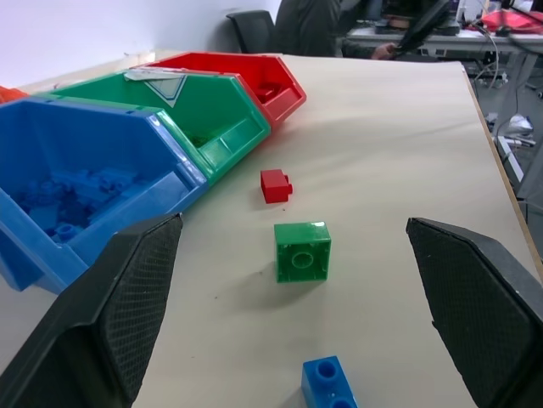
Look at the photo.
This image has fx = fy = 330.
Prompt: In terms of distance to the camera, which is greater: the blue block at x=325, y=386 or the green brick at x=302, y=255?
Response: Looks like the green brick.

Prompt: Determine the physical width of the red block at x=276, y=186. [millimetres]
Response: Best guess: 25 mm.

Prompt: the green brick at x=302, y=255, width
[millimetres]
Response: I'd put it at 32 mm.

